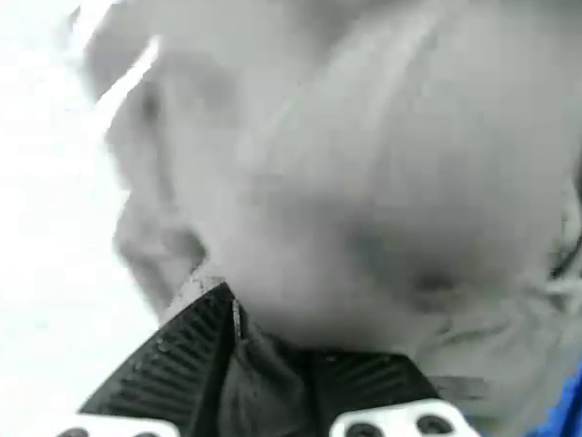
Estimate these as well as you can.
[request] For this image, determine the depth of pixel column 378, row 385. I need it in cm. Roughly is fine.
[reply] 9 cm
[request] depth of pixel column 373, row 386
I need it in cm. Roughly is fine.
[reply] 9 cm
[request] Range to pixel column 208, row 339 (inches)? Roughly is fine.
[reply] 4 in
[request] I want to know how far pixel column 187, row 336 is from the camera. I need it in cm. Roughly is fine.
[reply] 10 cm
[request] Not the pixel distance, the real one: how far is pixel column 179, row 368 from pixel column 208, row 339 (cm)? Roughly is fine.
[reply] 1 cm
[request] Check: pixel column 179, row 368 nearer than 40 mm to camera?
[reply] No
